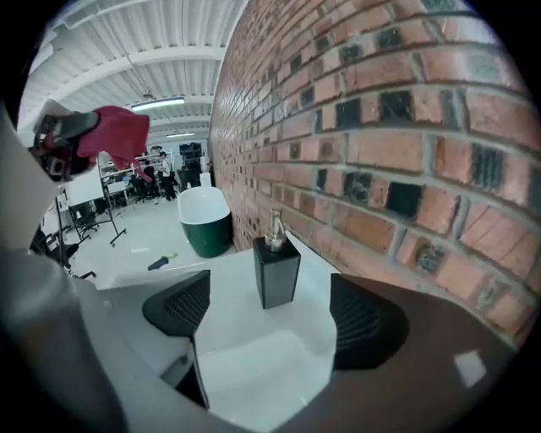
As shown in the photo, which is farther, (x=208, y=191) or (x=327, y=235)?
(x=208, y=191)

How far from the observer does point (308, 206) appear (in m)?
0.293

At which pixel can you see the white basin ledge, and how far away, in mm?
(221, 284), 272 mm

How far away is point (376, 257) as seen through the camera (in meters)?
0.161

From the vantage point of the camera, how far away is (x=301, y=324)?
17.2 centimetres

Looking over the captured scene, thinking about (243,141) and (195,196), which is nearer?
(243,141)

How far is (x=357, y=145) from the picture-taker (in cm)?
16.2

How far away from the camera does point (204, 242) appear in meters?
1.281

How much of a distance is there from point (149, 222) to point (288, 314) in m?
3.368

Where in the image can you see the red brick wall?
[381,128]

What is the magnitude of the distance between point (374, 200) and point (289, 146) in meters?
0.244

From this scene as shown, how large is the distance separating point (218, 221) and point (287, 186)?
1.067 meters

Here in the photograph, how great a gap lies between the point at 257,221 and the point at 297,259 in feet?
1.577

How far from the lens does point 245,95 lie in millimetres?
516

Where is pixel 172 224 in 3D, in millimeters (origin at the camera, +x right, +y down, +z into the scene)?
(-1864, 200, 2173)

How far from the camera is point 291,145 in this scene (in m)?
0.307

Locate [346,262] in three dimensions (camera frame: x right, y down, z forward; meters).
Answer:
(0.150, 0.093, 0.218)

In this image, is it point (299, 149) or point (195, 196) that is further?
point (195, 196)

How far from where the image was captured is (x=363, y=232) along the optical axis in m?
0.181
